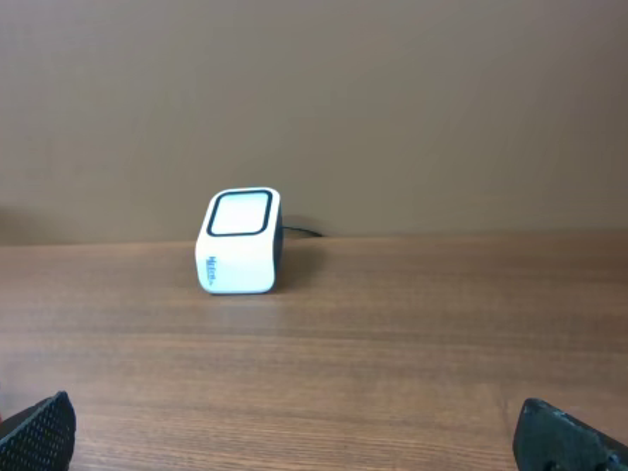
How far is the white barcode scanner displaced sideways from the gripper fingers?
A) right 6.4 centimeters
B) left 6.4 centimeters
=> B)
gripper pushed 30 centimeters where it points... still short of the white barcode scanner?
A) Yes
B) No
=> A)
